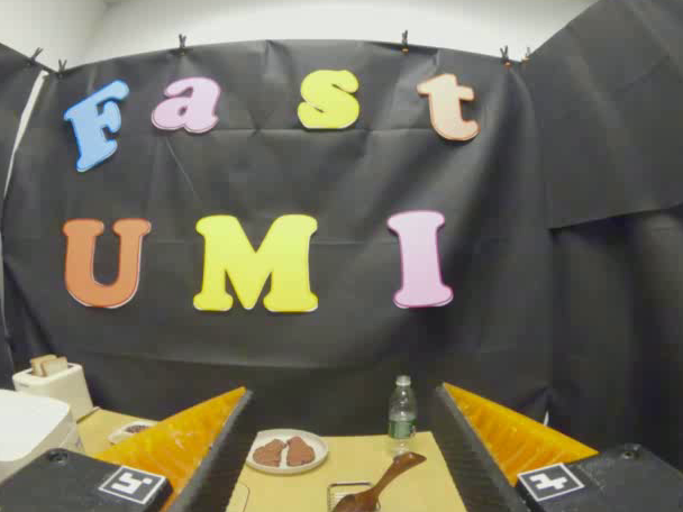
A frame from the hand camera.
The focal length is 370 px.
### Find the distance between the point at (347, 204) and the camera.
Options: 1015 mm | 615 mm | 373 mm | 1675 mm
1015 mm

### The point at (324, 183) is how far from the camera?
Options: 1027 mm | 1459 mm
1027 mm

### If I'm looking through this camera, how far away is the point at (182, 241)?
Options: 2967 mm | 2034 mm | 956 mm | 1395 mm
956 mm

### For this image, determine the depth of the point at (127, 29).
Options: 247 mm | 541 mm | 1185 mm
1185 mm

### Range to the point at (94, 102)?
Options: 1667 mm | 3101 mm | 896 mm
896 mm

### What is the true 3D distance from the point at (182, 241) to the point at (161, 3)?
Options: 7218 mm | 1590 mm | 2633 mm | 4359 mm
1590 mm

